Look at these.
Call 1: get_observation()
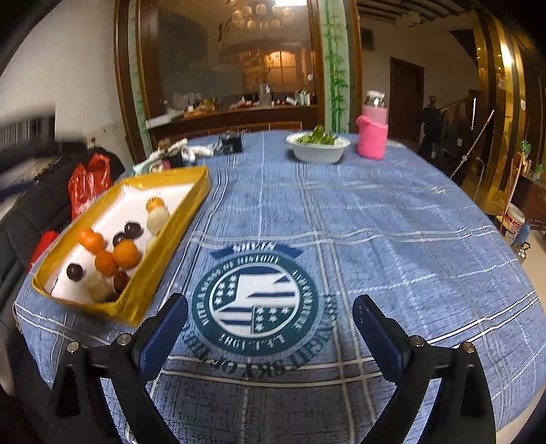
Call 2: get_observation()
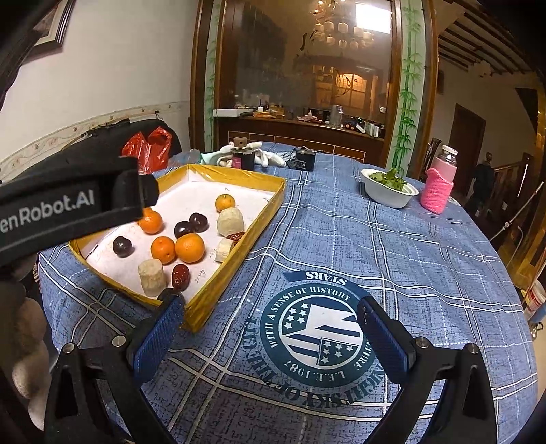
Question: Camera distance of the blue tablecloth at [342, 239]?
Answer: 290mm.

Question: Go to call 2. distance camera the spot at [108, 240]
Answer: 248mm.

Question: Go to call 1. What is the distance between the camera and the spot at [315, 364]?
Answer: 131mm.

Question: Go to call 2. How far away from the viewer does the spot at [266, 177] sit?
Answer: 386mm.

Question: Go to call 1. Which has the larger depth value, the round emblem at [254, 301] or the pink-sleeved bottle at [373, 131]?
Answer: The pink-sleeved bottle.

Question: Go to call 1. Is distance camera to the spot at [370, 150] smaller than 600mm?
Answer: Yes.

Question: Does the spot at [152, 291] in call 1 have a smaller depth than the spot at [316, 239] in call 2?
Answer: Yes.

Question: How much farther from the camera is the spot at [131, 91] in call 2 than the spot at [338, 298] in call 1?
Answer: 805mm.

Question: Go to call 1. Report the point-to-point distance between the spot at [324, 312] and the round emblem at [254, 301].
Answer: 63mm.

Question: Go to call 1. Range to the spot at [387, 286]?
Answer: 177mm.

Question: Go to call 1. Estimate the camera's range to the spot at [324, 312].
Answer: 167mm.

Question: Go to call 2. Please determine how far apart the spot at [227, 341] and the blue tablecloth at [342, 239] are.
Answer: 211mm.

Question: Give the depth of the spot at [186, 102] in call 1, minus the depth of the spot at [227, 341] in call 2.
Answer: 1059mm.

